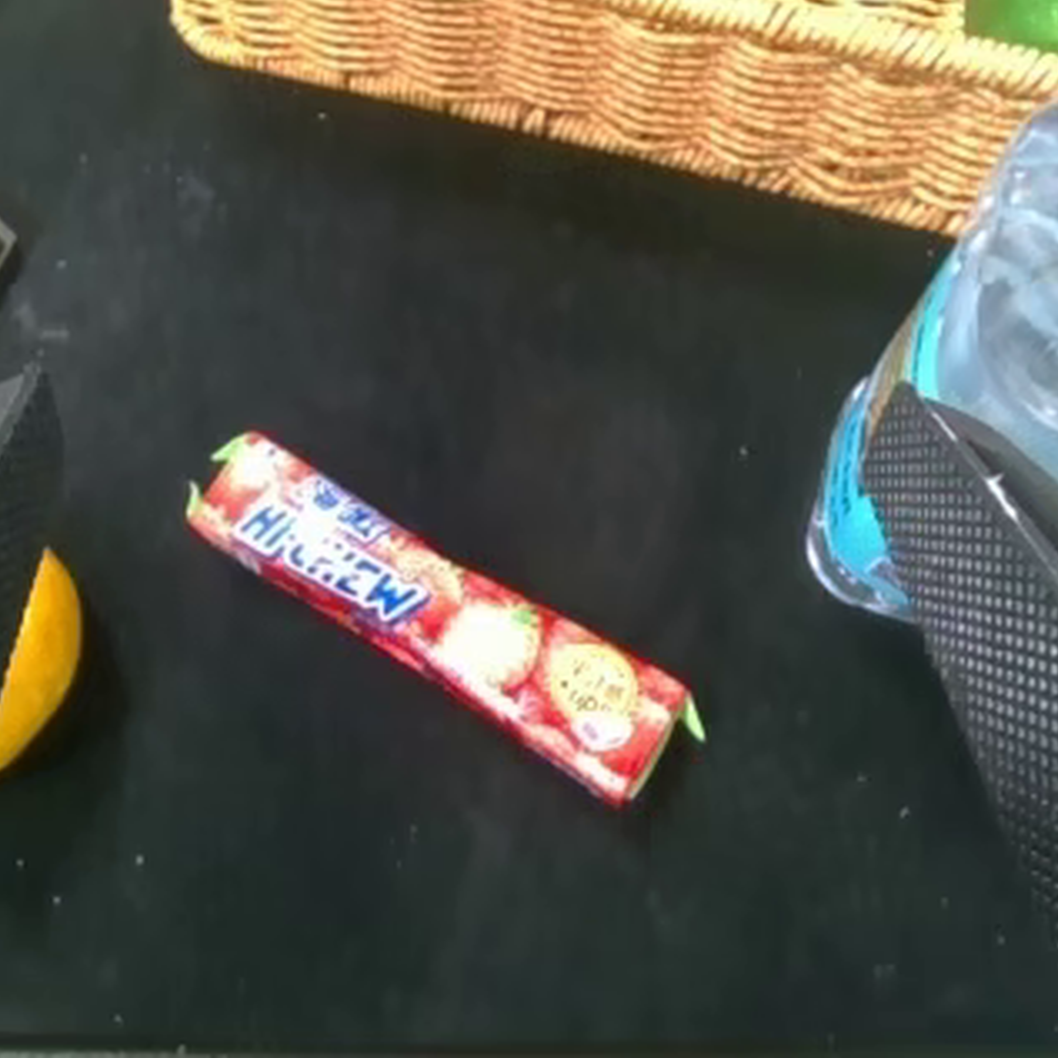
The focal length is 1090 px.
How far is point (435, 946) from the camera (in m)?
0.25
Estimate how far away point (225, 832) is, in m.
0.26
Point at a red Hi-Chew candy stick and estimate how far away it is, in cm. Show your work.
Position in the image: (442, 615)
Edge pixels: (215, 461), (662, 754)
Apparent span = sqrt((662 - 215)^2 + (754 - 461)^2) = 534 px
Physical span: about 12.9 cm
Depth = focal length * physical span / apparent span = 1090 * 12.9 / 534 = 26.3 cm
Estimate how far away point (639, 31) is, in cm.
25.2
